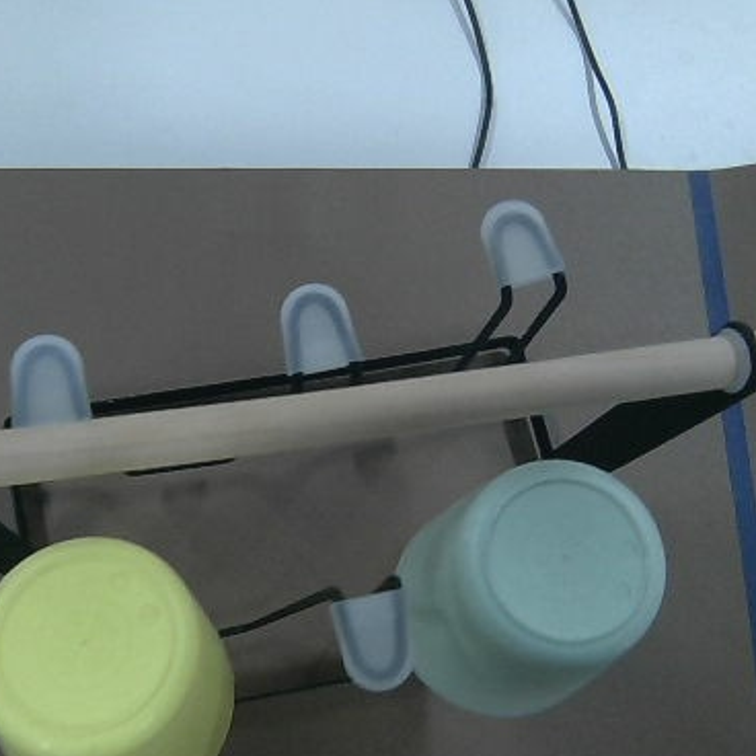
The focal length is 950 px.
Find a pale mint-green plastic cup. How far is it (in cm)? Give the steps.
Pixel: (535, 582)
Endpoints: (469, 497), (590, 679)
Size in pixels = sqrt((590 - 469)^2 + (679 - 497)^2) = 219 px
Actual size: about 5.9 cm
Depth = focal length * actual size / size in pixels = 950 * 5.9 / 219 = 25.6 cm
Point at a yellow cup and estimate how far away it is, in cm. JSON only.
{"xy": [101, 674], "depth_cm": 23.8}
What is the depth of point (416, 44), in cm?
58.6
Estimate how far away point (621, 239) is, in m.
0.454
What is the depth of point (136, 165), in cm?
55.6
